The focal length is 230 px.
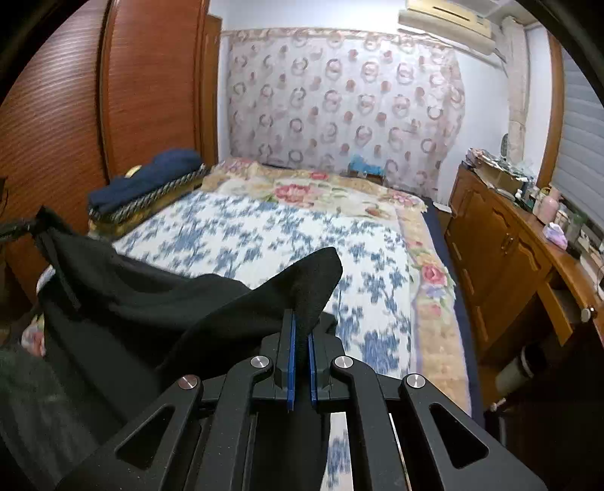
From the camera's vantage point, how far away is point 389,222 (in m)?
0.981

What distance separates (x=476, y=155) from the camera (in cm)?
124.0

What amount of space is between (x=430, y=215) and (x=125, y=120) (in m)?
1.549

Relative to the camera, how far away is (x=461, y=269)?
139.5 cm

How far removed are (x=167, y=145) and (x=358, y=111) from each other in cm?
146.8

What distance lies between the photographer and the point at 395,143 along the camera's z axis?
5.473 feet

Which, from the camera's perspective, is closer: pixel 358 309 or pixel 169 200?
pixel 358 309

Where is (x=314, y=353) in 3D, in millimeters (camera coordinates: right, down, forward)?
(5, 35, 83)

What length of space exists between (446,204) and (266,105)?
73.29 inches

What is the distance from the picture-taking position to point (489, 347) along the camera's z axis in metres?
0.854

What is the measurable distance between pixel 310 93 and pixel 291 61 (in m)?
0.363

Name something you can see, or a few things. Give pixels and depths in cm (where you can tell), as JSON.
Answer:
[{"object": "blue-flowered sheet", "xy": [264, 242]}, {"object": "wooden cabinet", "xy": [502, 249], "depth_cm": 93.4}, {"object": "shirt", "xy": [196, 302], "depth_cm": 14.6}]

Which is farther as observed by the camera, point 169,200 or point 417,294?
point 417,294

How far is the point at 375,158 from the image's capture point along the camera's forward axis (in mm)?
1789

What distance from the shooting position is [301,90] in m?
1.631

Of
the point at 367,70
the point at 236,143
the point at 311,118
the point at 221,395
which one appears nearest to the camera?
the point at 221,395

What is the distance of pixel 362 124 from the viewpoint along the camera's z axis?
167.1cm

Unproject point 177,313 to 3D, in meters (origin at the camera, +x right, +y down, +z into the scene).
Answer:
(-0.080, 0.036, 0.137)
